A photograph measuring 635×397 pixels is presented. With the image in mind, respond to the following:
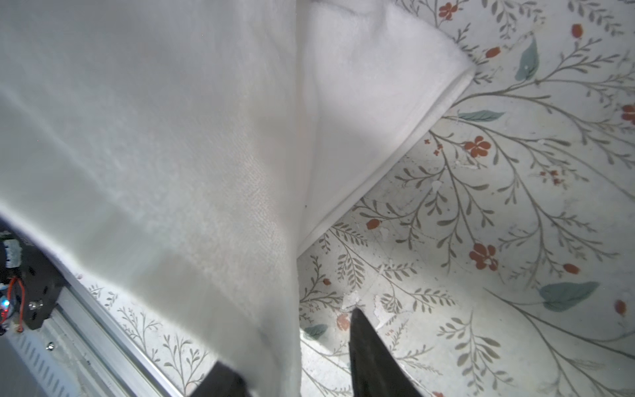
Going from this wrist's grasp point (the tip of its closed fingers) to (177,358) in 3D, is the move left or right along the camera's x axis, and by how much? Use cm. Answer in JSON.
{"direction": "left", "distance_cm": 13.0}

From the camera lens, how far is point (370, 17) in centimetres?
16.4

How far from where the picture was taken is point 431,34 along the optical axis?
16.2cm

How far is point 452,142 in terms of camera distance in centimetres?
17.1

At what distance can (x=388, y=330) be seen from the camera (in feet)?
0.574

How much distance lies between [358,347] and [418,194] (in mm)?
129

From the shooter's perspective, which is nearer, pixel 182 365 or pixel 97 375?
pixel 182 365

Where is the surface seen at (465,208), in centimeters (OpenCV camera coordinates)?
(11.9, 1.1, 16.6)

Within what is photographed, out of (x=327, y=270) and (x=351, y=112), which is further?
(x=327, y=270)

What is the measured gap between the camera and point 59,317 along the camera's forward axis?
27.6cm

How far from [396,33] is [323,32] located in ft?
0.175

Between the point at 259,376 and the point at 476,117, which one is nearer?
the point at 259,376

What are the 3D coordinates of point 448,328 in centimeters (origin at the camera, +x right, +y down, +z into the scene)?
(10.5, 9.3, 16.4)

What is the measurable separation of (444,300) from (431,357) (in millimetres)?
41

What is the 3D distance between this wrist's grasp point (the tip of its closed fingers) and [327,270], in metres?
0.099

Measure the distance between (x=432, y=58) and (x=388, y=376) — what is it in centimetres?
18.0

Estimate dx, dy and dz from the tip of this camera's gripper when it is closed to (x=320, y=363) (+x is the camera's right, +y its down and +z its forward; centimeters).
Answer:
(1.3, 8.3, 9.3)

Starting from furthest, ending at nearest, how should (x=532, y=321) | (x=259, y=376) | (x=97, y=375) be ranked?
(x=97, y=375), (x=532, y=321), (x=259, y=376)

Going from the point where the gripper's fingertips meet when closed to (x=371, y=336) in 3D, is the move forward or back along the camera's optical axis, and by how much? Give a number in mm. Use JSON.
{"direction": "back", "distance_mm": 19}

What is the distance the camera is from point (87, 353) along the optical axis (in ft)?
0.848

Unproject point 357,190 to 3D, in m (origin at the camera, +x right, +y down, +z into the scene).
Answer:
(0.041, -0.002, 0.183)

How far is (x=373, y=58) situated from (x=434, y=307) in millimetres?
179

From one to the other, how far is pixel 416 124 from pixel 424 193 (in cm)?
5.0

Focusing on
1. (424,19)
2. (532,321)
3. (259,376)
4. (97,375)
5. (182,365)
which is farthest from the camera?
(97,375)

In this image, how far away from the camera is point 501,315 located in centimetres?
15.6

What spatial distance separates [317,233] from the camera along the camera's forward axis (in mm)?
192

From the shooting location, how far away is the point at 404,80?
0.159 meters
